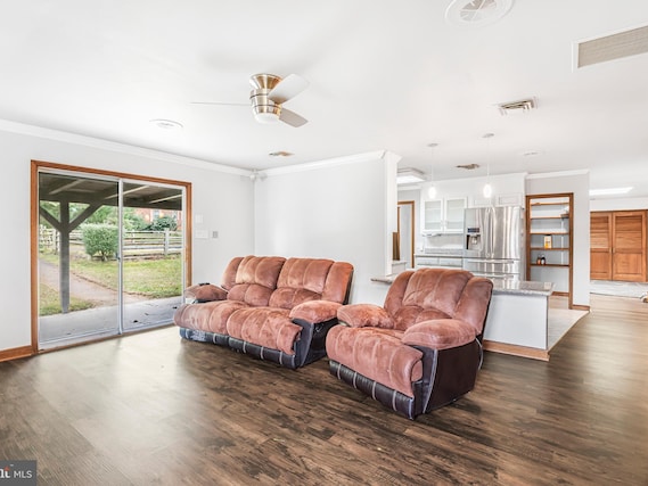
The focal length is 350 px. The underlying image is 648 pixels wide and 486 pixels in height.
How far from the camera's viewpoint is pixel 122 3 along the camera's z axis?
1793mm

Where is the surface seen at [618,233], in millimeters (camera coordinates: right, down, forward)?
(8108, -251, 9782)

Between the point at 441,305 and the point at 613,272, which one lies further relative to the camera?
the point at 613,272

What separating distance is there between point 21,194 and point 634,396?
5813 millimetres

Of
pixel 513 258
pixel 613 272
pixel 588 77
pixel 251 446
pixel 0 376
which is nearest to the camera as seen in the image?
pixel 251 446

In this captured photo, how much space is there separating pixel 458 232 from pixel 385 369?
485cm

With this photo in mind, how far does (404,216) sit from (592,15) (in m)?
6.16

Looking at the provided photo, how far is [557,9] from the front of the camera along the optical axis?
181cm

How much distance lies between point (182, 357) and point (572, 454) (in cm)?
325

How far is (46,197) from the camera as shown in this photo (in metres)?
3.92

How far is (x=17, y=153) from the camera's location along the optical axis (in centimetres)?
361

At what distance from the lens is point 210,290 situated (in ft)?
14.1

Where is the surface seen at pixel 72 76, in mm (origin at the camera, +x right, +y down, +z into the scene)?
(-1822, -1203, 2555)

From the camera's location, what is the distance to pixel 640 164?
17.9ft

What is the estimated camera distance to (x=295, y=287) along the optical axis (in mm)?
3983

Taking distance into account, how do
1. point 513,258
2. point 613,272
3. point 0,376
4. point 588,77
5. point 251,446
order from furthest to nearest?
point 613,272 > point 513,258 > point 0,376 > point 588,77 > point 251,446

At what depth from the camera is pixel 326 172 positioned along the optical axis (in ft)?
17.6

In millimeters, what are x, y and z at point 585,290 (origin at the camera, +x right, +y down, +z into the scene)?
(4443, 811, 6034)

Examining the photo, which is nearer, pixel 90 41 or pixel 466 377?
pixel 90 41

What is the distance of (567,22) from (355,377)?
2.61 m

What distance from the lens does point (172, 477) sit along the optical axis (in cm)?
180

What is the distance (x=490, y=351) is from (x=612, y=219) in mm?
8703

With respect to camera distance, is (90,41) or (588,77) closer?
(90,41)
